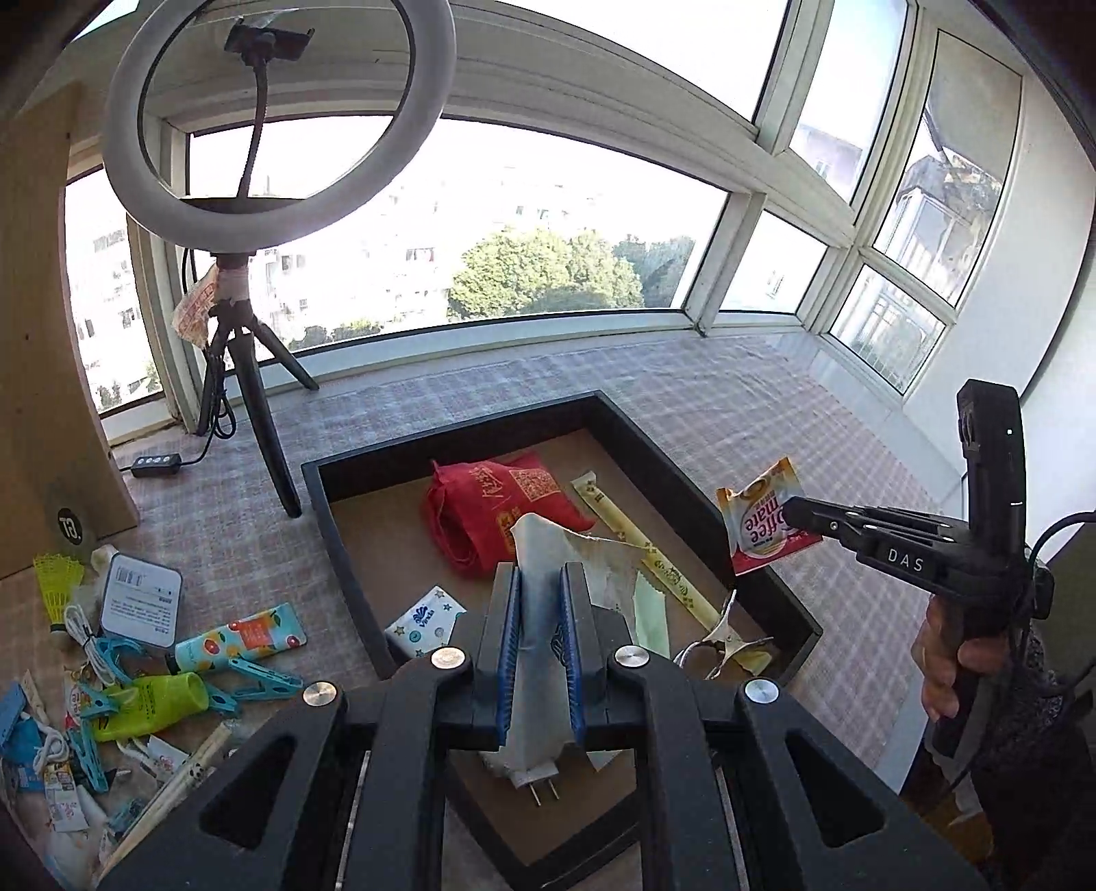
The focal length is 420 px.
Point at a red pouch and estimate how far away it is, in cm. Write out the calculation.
Location: (504, 508)
Endpoints: (429, 534), (552, 475)
Span in pixels = sqrt((552 - 429)^2 + (534 - 475)^2) = 136 px
True span: about 11.4 cm
Distance = focal length * true span / span in pixels = 420 * 11.4 / 136 = 35.2 cm
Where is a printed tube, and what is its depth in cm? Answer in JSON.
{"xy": [240, 635], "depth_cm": 22.3}
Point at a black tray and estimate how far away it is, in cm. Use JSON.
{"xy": [480, 429], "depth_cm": 39.3}
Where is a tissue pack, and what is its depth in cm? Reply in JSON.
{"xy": [425, 621], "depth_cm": 26.0}
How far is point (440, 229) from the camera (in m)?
0.442
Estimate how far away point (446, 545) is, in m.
0.318
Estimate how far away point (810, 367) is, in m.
0.912
